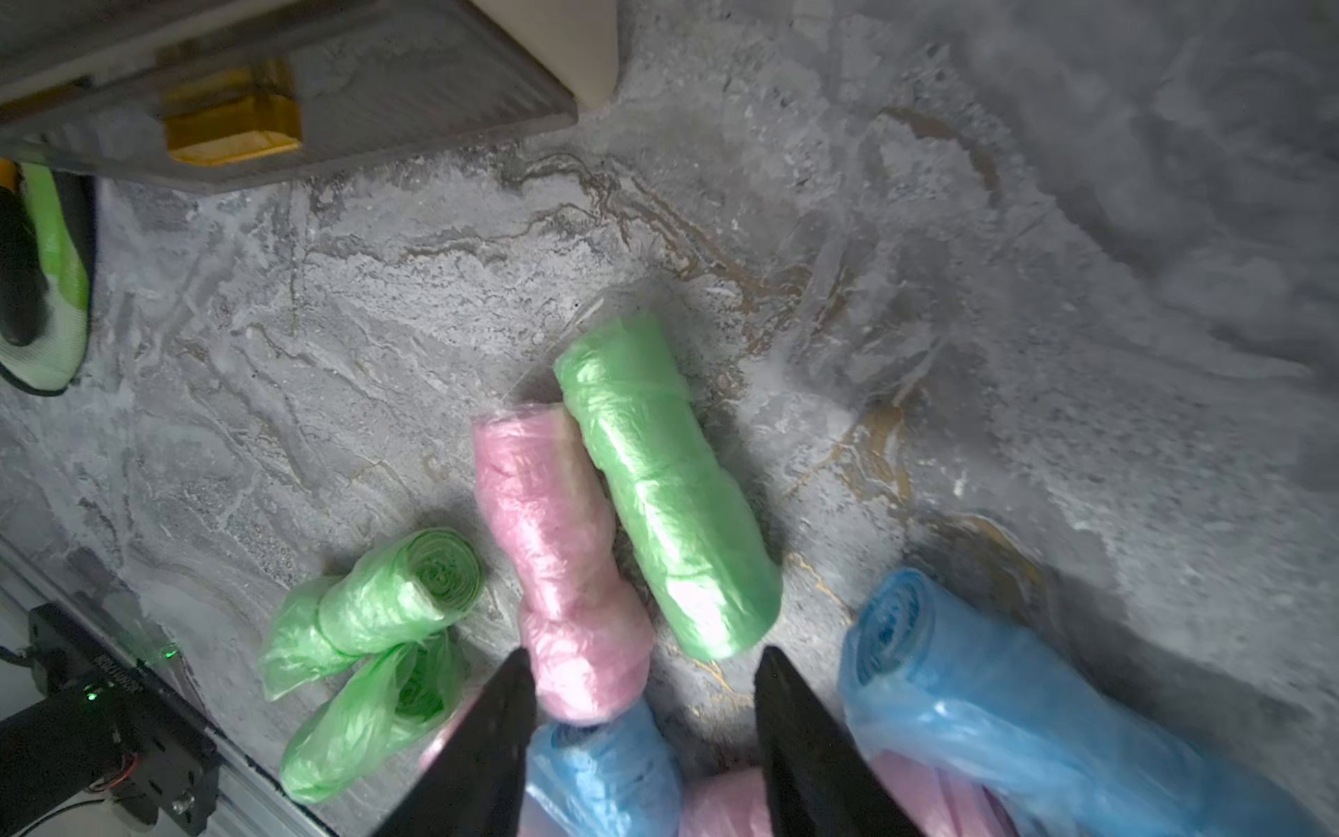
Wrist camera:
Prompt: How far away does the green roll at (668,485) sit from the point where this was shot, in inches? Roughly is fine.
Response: The green roll at (668,485) sits about 5 inches away.

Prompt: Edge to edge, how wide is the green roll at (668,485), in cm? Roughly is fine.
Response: Approximately 3 centimeters.

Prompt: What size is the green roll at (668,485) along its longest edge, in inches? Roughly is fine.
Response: I'd say 4 inches.

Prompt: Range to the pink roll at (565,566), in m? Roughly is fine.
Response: Maybe 0.16 meters.

